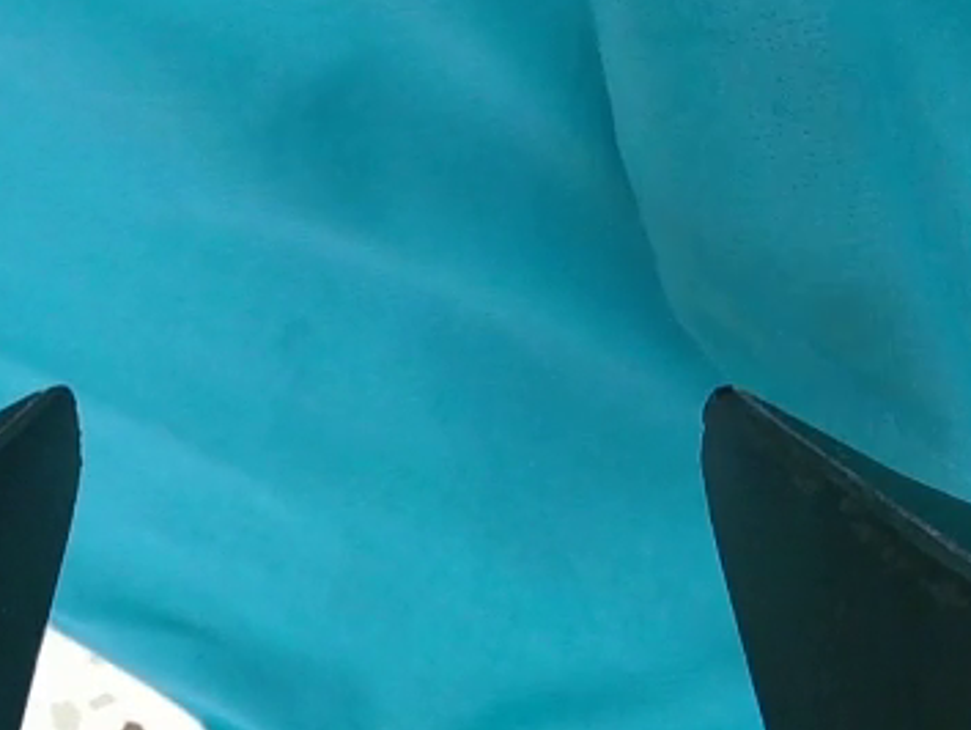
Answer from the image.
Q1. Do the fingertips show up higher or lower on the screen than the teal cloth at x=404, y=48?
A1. Lower.

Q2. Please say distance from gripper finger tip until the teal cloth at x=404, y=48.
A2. 3.0 in.

